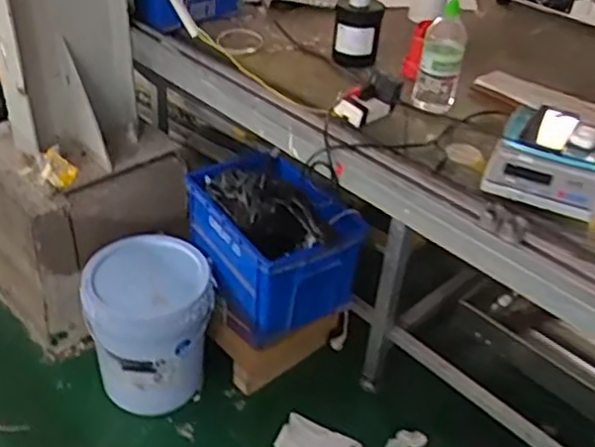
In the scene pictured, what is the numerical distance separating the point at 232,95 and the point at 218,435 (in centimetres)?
85.2

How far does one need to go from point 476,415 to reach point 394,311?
1.027 feet

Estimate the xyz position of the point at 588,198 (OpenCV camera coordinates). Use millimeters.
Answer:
(478, -41, 1108)

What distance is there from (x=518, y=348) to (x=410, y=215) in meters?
0.68

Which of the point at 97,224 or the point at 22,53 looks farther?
the point at 97,224

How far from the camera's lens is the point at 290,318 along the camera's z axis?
1506 millimetres

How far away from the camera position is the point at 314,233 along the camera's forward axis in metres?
1.47

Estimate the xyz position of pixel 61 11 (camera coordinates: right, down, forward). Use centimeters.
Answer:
(-58.0, -52.1, 158.6)

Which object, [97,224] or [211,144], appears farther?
[211,144]

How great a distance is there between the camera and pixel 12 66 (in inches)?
61.77

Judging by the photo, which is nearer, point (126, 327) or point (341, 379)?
point (126, 327)

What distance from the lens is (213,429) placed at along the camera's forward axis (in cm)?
168.6

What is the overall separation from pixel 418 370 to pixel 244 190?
65.6cm

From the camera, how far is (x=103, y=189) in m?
1.75

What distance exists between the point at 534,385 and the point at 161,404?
0.94 meters

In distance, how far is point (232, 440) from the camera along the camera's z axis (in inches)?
65.65

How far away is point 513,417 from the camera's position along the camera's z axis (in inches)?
61.32

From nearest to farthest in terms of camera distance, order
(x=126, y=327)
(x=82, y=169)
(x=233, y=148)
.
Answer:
(x=126, y=327) < (x=82, y=169) < (x=233, y=148)

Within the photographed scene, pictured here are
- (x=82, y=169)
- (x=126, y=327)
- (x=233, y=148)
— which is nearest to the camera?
(x=126, y=327)

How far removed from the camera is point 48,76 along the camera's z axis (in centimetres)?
162.2

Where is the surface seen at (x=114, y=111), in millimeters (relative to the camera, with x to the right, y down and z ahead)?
(-492, -301, 1745)

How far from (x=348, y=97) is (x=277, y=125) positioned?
16.0 centimetres

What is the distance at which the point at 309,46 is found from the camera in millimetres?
1689
